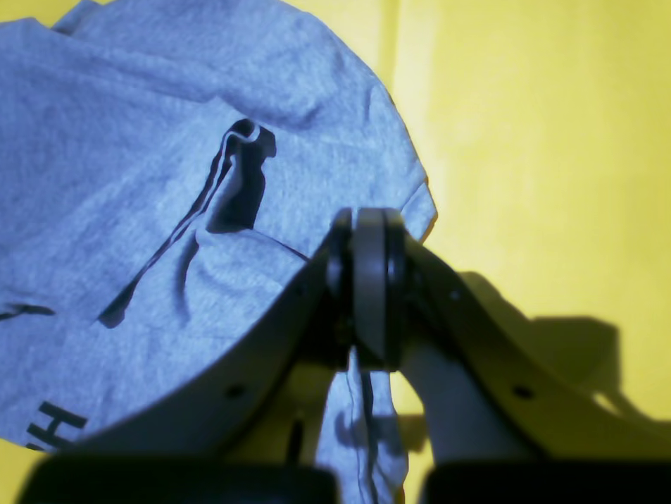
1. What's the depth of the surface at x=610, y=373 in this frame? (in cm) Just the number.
20.2
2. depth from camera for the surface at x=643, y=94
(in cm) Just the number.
22.7
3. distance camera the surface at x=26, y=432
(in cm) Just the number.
25.8
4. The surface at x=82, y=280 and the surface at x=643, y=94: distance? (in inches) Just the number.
14.4
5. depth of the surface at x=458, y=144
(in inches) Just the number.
9.7
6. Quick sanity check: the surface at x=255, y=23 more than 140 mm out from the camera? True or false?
true
